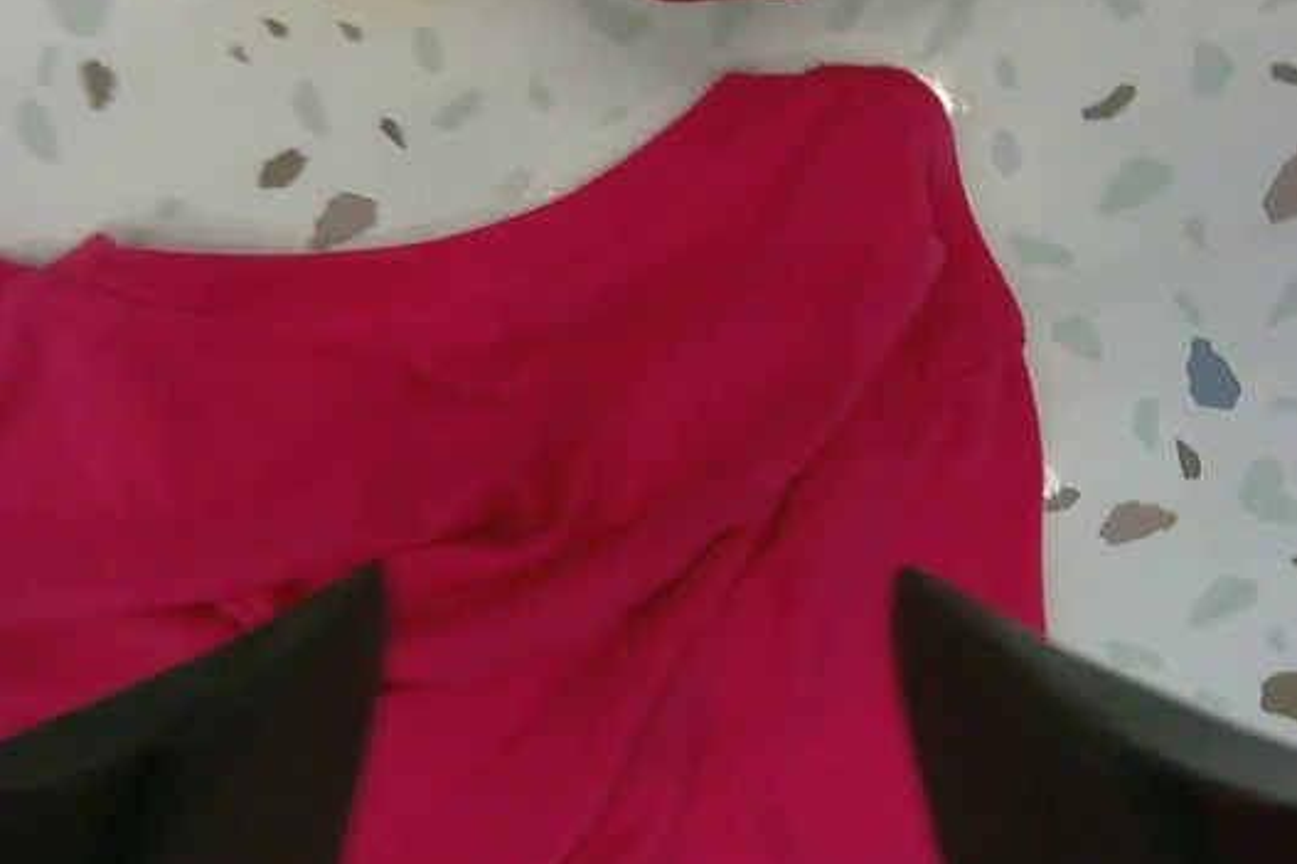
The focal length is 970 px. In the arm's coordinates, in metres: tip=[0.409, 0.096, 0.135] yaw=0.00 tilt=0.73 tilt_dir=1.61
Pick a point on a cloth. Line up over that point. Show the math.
Cloth: at (646, 424)
Where the gripper would land: (659, 481)
Offset right in the image ~ -0.004 m
Offset up in the image ~ 0.016 m
Image right, in the arm's axes = (cos(yaw), sin(yaw)) = (cos(0.00), sin(0.00)) = (1.000, 0.000)
Image up, in the arm's axes = (-sin(yaw), cos(yaw)) = (0.000, 1.000)
Move = offset right * image right + offset up * image up = -0.004 * (1.000, 0.000) + 0.016 * (0.000, 1.000) = (-0.004, 0.016) m
New position = tip + move = (0.409, 0.096) + (-0.004, 0.016) = (0.405, 0.112) m
Distance to move = sqrt((-0.004)**2 + 0.016**2) = 0.016 m
Lined up already (within 0.02 m)? 0.016 < 0.02, so yes
